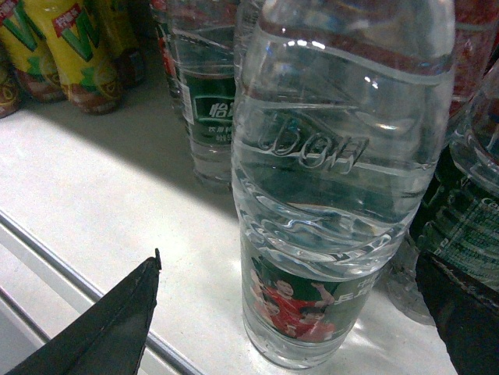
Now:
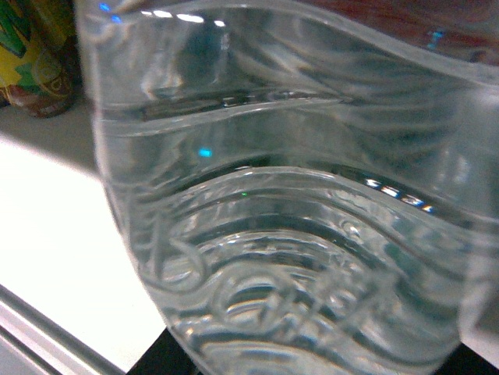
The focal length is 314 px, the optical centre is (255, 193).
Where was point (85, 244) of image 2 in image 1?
[126, 227]
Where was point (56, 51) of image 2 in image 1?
[114, 59]
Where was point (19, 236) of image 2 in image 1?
[68, 213]
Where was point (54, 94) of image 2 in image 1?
[107, 96]
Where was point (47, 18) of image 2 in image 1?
[113, 31]
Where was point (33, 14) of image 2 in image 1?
[103, 27]
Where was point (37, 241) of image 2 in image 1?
[84, 220]
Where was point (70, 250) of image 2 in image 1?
[113, 230]
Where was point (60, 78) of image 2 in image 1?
[115, 82]
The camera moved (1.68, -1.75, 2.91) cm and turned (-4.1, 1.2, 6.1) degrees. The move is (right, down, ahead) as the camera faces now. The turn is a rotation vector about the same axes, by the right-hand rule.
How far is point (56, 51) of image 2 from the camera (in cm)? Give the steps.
In image 1: (114, 59)
Lens distortion: small
With the camera's turn undone = (114, 59) rotated by (4.1, -1.2, -6.1) degrees = (86, 47)
Shift in x = 86 − 56 = 30 px
Pixels from centre = 86 − 255 = -169 px
Depth = (focal length × move right − pixels from centre × move ahead) ÷ shift = (314 × 1.68 − (-169) × 2.91) ÷ 30 = (527.52 − (-491.79)) ÷ 30 = 1019.31 ÷ 30 = 34.0 cm
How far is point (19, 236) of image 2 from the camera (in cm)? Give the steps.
In image 1: (68, 213)
Lens distortion: small
With the camera's turn undone = (68, 213) rotated by (4.1, -1.2, -6.1) degrees = (62, 211)
Shift in x = 62 − 19 = 43 px
Pixels from centre = 62 − 255 = -193 px
Depth = (focal length × move right − pixels from centre × move ahead) ÷ shift = (314 × 1.68 − (-193) × 2.91) ÷ 43 = (527.52 − (-561.63)) ÷ 43 = 1089.15 ÷ 43 = 25.3 cm
